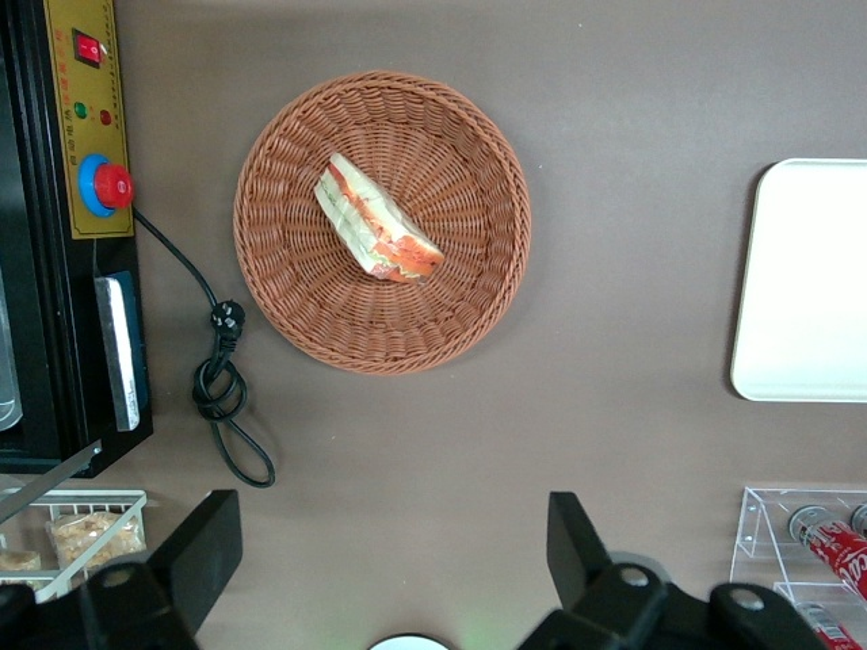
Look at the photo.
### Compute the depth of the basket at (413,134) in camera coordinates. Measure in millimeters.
Approx. 536 mm.

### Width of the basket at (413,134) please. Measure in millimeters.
Approx. 291 mm.

